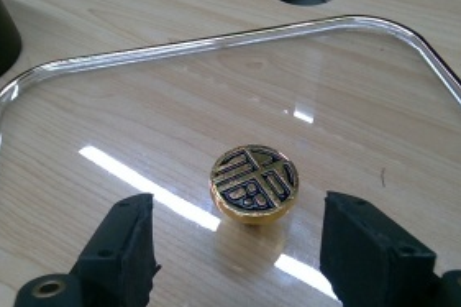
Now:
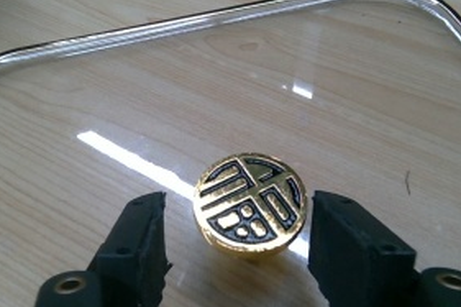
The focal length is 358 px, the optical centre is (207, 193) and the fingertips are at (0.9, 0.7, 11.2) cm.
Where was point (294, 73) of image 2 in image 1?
[293, 88]
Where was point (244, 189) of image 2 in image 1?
[249, 171]
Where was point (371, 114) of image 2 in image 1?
[356, 123]
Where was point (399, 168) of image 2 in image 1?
[376, 166]
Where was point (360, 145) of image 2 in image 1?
[345, 147]
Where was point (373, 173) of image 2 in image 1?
[355, 169]
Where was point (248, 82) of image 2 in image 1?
[254, 95]
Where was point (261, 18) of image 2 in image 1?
[266, 42]
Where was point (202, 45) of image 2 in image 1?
[215, 62]
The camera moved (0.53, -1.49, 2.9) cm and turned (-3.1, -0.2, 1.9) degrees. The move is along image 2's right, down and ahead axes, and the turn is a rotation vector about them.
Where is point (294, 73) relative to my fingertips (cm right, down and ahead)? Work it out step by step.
Match in image 1: (293, 88)
Lens distortion: small
Without the rotation = (293, 88) rotated by (3.1, 0.2, -1.9) degrees = (292, 64)
Disparity in y = 64 - 73 = -9 px, too small to triangulate
Estimated depth ≈ 16.8 cm
Right of the camera = (x - centre x) · depth / focal length = (294 - 207) · 16.8 / 358 = 4.1 cm
Down from the camera = (y - centre y) · depth / focal length = (73 - 193) · 16.8 / 358 = -5.6 cm
Offset = (right, down, depth) - fingertips = (4.1, -5.6, 16.8) - (0.9, 0.7, 11.2) = (3.2, -6.3, 5.6) cm
Between the fingers? no
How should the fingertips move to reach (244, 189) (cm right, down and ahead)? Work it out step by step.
Match in image 1: (249, 171)
Lens distortion: small
Without the rotation = (249, 171) rotated by (3.1, 0.2, -1.9) degrees = (249, 150)
Disparity in y = 150 - 189 = -39 px
Pixels from centre = 150 - 193 = -43 px
Depth = (focal length · move down - pixels from centre · move ahead) / disparity = (358 · (-1.49) - (-43) · 2.9) / (-39) = (-533.42 - (-124.7)) / (-39) = -408.72 / (-39) = 10.5 cm
Right of the camera = (x - centre x) · depth / focal length = (244 - 207) · 10.5 / 358 = 1.1 cm
Down from the camera = (y - centre y) · depth / focal length = (189 - 193) · 10.5 / 358 = -0.1 cm
Offset = (right, down, depth) - fingertips = (1.1, -0.1, 10.5) - (0.9, 0.7, 11.2) = (0.2, -0.8, -0.7) cm
Between the fingers? yes
